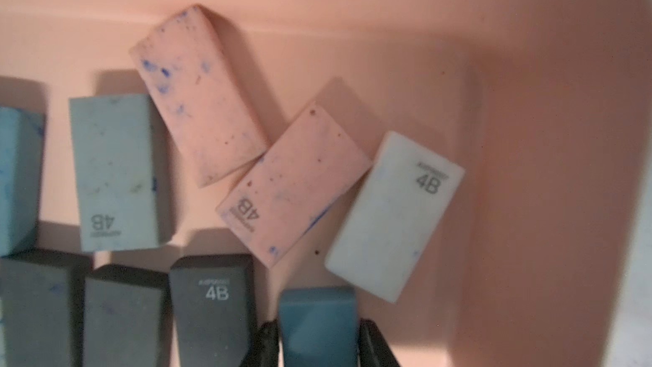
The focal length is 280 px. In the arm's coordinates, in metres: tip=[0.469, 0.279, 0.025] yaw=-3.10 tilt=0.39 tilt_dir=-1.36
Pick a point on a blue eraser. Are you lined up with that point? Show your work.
Blue eraser: pixel (318, 364)
Going straight down, the gripper lands at: (312, 331)
Gap right in the picture: about 0.003 m
Gap up in the picture: about -0.005 m
Picture right, in the arm's axes = (cos(yaw), sin(yaw)) = (cos(-3.10), sin(-3.10)) = (-0.999, -0.042)
Picture up, in the arm's axes = (-sin(yaw), cos(yaw)) = (0.042, -0.999)
Move = gap right * picture right + gap up * picture up = 0.003 * (-0.999, -0.042) + (-0.005) * (0.042, -0.999) = (-0.003, 0.005) m
Target = tip + move = (0.469, 0.279) + (-0.003, 0.005) = (0.466, 0.284) m
Distance to move = sqrt((-0.003)^2 + 0.005^2) = 0.006 m
Lined up (within 0.02 m)? 0.006 < 0.02, so yes
